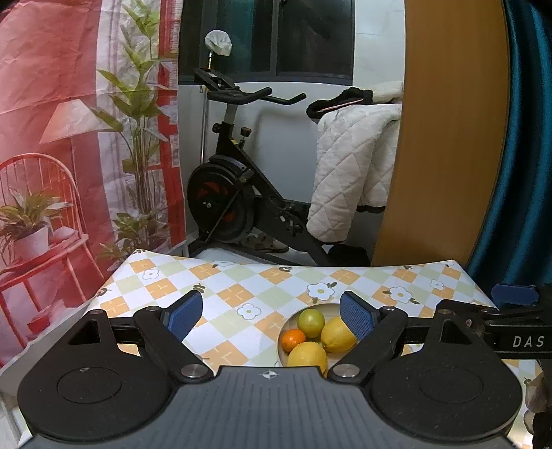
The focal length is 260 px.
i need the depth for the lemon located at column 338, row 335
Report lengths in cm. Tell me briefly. Around 35.5 cm.
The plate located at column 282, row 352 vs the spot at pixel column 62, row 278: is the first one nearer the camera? Yes
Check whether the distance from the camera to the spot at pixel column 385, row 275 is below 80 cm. Yes
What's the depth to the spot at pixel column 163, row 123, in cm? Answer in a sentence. The depth is 94.3 cm.
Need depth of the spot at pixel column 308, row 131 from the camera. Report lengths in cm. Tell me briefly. Somewhere near 131.8 cm.
